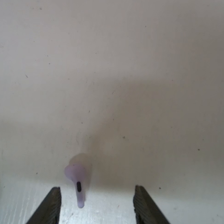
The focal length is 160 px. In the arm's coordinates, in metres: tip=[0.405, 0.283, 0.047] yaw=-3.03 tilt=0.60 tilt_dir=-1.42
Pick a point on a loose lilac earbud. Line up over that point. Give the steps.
Loose lilac earbud: pixel (77, 180)
Spot straight below the gripper: (96, 177)
Error right in the picture ≈ -0.016 m
Error up in the picture ≈ -0.002 m
Picture right, in the arm's axes = (cos(yaw), sin(yaw)) = (cos(-3.03), sin(-3.03)) = (-0.994, -0.111)
Picture up, in the arm's axes = (-sin(yaw), cos(yaw)) = (0.111, -0.994)
Move = error right × picture right + error up × picture up = -0.016 × (-0.994, -0.111) + (-0.002) × (0.111, -0.994) = (0.016, 0.004) m
Goal = tip + move = (0.405, 0.283) + (0.016, 0.004) = (0.421, 0.287) m
Length of the move = √(0.016² + 0.004²) = 0.016 m
Already lined up (within 0.02 m)? 0.016 < 0.02, so yes
